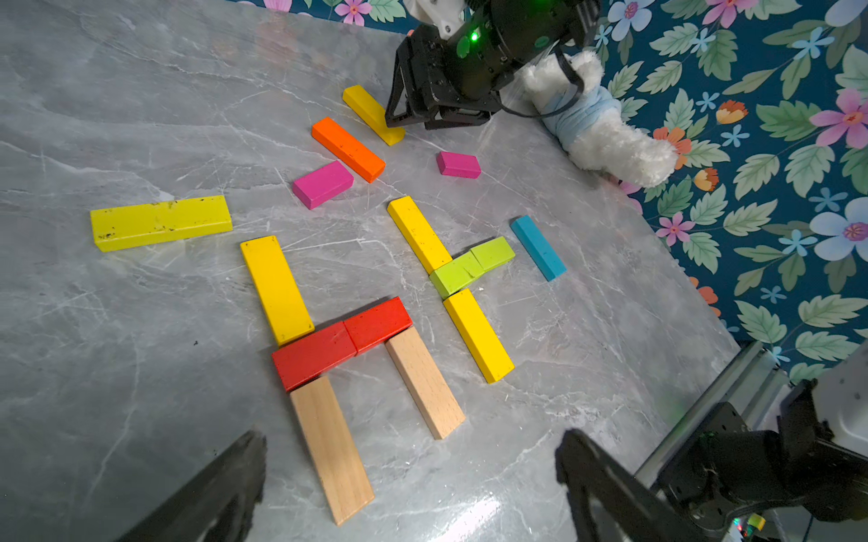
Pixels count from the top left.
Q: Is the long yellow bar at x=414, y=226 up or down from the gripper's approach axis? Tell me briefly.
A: Go down.
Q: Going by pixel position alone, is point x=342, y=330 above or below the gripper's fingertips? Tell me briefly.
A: In the photo, point x=342, y=330 is above the gripper's fingertips.
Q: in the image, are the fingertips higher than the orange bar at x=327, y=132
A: No.
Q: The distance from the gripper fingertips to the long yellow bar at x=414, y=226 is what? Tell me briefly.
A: About 26.6 cm from the long yellow bar at x=414, y=226.
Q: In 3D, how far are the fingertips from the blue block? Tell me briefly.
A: Looks like 36.5 cm.
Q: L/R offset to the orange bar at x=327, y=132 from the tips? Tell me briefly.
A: For the orange bar at x=327, y=132: 10.9 cm to the left.
